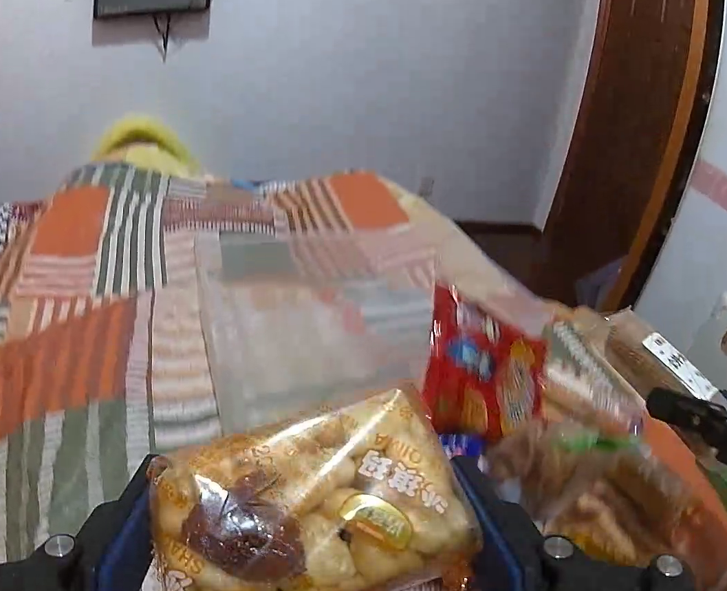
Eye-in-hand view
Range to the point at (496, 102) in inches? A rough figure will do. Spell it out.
seventy-one inches
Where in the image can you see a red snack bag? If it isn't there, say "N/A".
(483, 372)
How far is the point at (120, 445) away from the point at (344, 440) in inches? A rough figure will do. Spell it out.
eight inches
